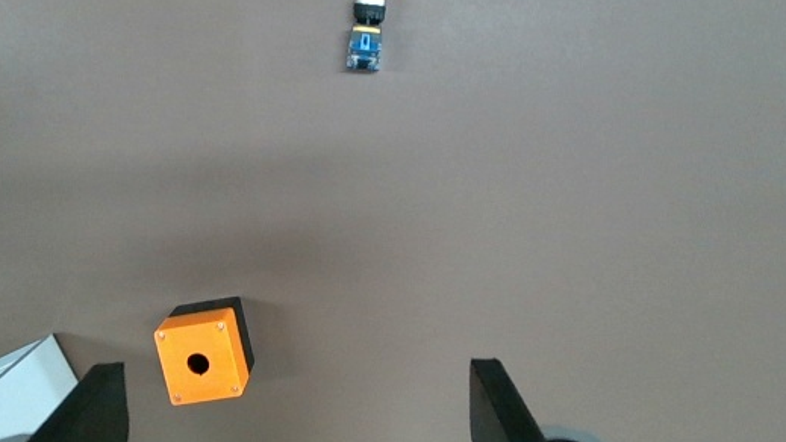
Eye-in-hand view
Quick one: is the orange box under 40 millimeters wide? Yes or no?
No
I want to know how far the orange box is from the camera. Answer in millimeters.
552 millimeters.
